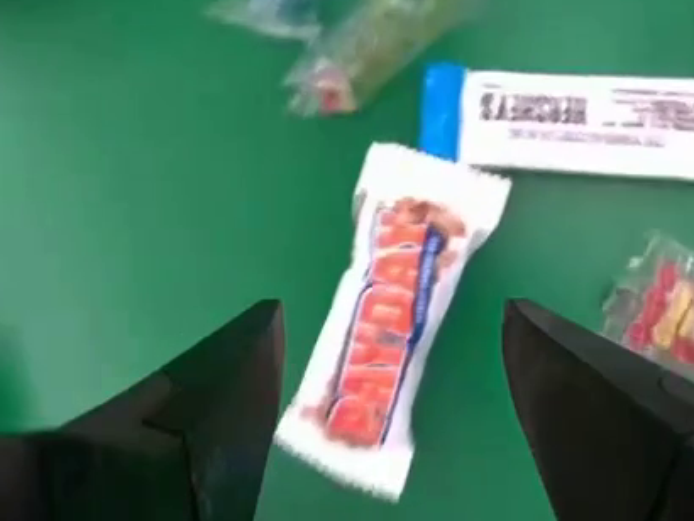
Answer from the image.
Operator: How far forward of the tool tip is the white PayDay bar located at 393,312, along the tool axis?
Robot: 1.7 inches
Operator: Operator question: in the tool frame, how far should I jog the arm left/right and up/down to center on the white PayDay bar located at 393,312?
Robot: 0.2 inches to the right, 0.8 inches down
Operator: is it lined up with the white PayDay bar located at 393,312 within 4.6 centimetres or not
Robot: yes
